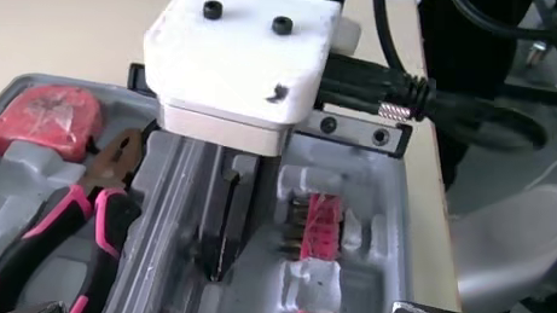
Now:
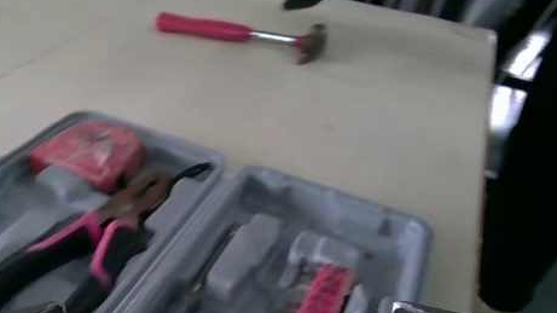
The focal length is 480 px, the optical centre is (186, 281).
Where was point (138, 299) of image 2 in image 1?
[153, 265]
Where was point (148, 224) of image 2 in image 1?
[134, 187]
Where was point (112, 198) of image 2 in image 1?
[88, 166]
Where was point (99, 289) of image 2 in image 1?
[111, 263]
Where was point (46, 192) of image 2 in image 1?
[18, 172]
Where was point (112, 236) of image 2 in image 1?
[106, 207]
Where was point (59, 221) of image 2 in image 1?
[45, 201]
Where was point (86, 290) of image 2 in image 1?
[99, 267]
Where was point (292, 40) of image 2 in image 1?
out of view
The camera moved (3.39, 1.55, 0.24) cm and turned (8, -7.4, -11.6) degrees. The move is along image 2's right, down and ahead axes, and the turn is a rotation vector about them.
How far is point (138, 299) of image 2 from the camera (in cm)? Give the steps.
Match in image 1: (153, 265)
Lens distortion: small
With the camera's turn undone = (153, 265) rotated by (-8, 7.4, 11.6) degrees = (212, 332)
Shift in x = 212 - 138 = 74 px
Pixels from centre = 212 - 186 = 26 px
Depth = (focal length * move right - pixels from centre * move ahead) / shift = (480 * 3.39 - 26 * 0.24) / 74 = (1627.2 - 6.24) / 74 = 1620.96 / 74 = 21.9 cm
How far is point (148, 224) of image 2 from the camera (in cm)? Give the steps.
Match in image 1: (134, 187)
Lens distortion: small
With the camera's turn undone = (134, 187) rotated by (-8, 7.4, 11.6) degrees = (209, 253)
Shift in x = 209 - 148 = 61 px
Pixels from centre = 209 - 186 = 23 px
Depth = (focal length * move right - pixels from centre * move ahead) / shift = (480 * 3.39 - 23 * 0.24) / 61 = (1627.2 - 5.52) / 61 = 1621.68 / 61 = 26.6 cm
